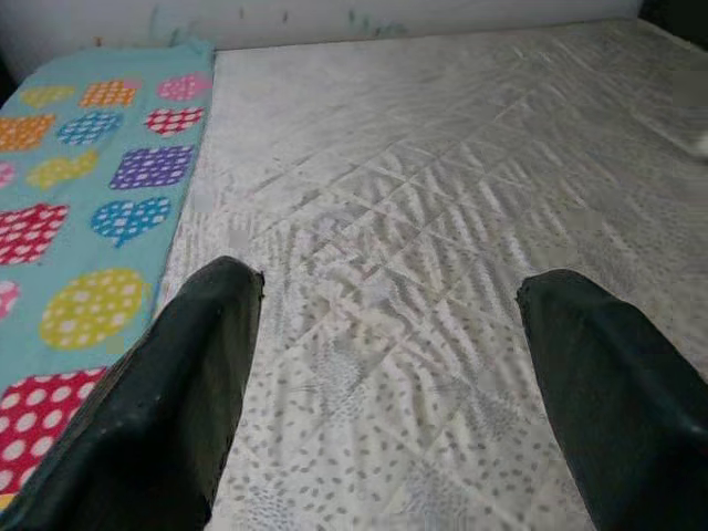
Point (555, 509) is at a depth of 39cm.
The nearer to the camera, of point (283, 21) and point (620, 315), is point (620, 315).
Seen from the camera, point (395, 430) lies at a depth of 45cm.
